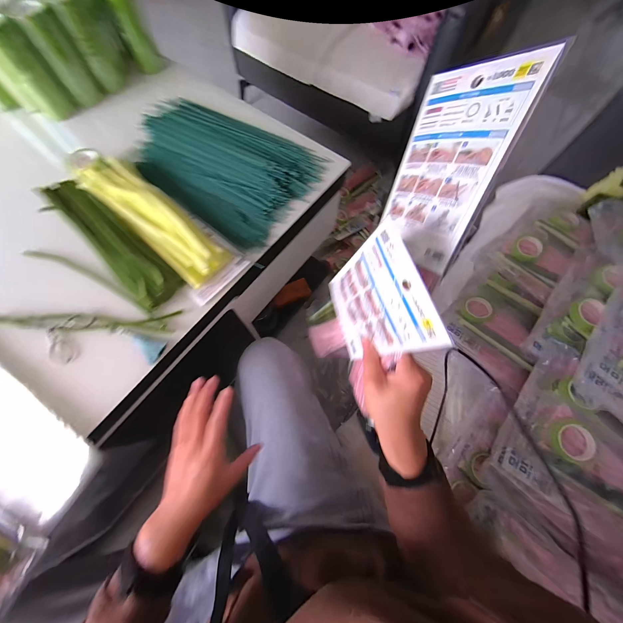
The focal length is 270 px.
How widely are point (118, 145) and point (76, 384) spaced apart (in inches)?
24.80

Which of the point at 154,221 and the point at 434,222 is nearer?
the point at 434,222

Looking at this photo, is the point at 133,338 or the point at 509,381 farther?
the point at 509,381

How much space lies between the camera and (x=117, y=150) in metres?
0.694

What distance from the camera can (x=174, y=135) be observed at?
566 millimetres

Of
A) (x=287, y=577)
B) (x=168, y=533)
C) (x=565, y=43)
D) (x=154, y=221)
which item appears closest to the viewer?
(x=565, y=43)

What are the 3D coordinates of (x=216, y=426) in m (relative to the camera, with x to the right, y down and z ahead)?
(-0.111, 0.134, 0.313)

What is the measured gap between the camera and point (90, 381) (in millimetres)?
395

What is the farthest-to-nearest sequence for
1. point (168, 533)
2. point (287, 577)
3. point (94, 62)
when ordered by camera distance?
point (94, 62) → point (287, 577) → point (168, 533)

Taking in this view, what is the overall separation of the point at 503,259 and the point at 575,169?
50.0 centimetres

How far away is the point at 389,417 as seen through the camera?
0.902 feet

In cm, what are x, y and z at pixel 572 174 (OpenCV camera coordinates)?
(77.0, -40.5, 78.7)

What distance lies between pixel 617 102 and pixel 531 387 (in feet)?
2.517

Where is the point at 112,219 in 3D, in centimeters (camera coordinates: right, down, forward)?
(-34.1, -15.8, 45.7)

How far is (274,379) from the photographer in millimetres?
483

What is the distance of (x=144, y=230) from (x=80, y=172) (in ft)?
0.590

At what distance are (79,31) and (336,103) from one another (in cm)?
82.6

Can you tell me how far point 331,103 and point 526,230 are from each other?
36.28 inches

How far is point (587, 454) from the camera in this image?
393 mm

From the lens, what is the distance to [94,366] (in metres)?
0.402

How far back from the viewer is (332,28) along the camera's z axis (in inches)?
38.40

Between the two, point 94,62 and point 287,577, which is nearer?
point 287,577

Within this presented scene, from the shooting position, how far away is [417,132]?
10.83 inches
